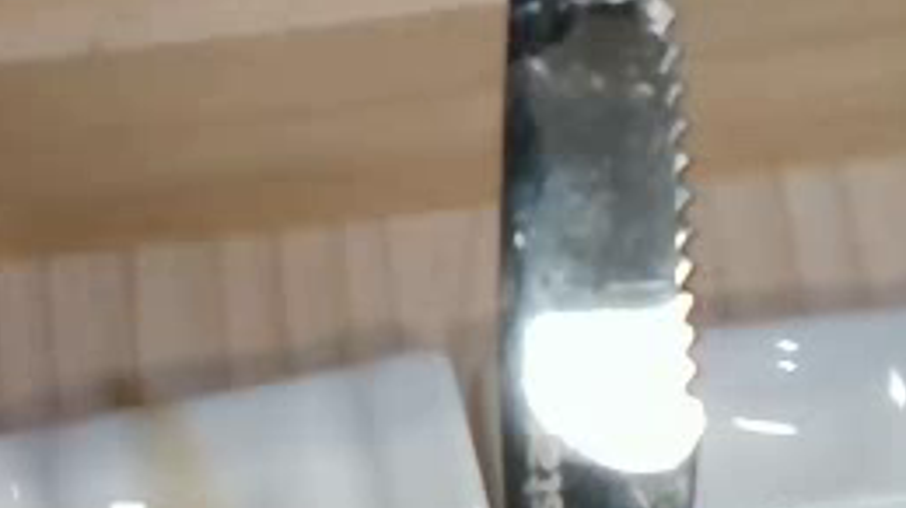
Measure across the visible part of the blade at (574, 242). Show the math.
True span ≈ 1.4 cm
Opposite edges: (506, 244), (685, 240)
Span in pixels = √((685 − 506)² + (244 − 240)²) = 179 px
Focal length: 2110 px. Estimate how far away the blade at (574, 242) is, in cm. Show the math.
Depth = focal length × true span / span in pixels = 2110 × 1.4 / 179 = 16.5 cm
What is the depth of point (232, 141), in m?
0.369
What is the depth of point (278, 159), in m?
0.377
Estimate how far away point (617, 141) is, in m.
0.167
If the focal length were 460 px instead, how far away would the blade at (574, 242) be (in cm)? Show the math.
Depth = focal length × true span / span in pixels = 460 × 1.4 / 179 = 3.6 cm
